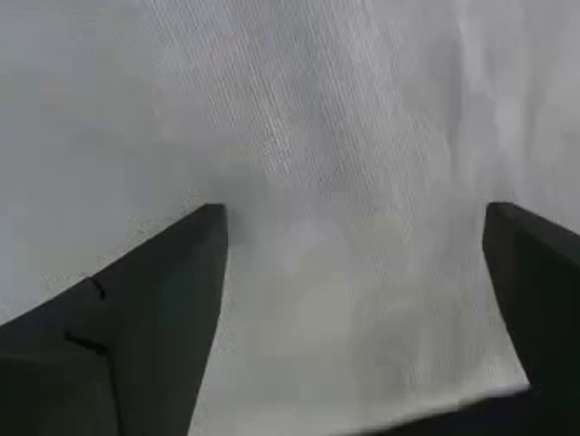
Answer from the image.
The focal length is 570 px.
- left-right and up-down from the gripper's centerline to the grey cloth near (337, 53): Left 0.6 cm, then up 3.4 cm
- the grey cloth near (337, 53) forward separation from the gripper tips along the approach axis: 0.9 cm
